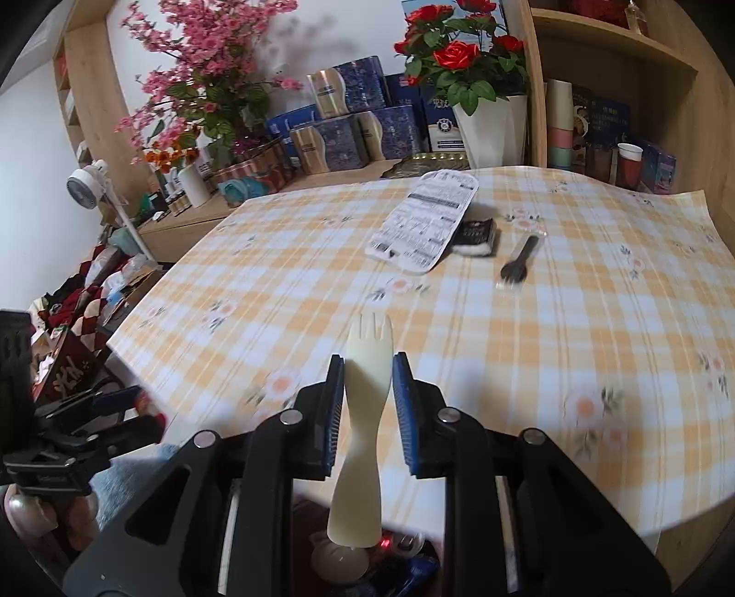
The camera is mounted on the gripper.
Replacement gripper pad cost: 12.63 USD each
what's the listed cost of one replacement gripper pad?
12.63 USD each
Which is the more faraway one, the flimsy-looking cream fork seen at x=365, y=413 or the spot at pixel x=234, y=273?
The spot at pixel x=234, y=273, by depth.
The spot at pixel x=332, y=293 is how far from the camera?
The depth is 33.4 cm.
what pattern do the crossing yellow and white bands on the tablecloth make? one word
Plaid
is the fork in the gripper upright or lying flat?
It's upright, with the tines pointing up.
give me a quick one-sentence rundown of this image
A gripper holds up a pale fork in front of a cloth-covered table, with a few small items on it and flowers and boxes behind.
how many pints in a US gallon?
There are 8 US pints in a US gallon.
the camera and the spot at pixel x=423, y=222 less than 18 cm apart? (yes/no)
no
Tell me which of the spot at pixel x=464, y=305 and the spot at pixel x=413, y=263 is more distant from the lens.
The spot at pixel x=413, y=263.
